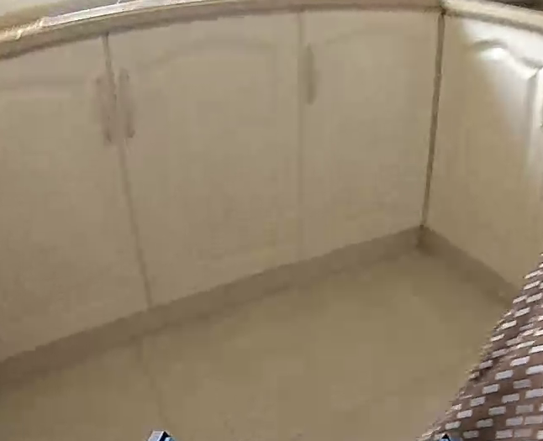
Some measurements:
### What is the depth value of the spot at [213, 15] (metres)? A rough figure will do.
1.04 metres

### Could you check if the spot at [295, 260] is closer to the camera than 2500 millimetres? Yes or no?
Yes

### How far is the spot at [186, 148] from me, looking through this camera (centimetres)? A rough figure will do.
113 centimetres

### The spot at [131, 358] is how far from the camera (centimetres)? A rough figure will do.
122 centimetres

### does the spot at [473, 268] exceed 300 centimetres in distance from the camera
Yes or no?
No

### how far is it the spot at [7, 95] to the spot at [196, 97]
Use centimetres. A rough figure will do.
40 centimetres

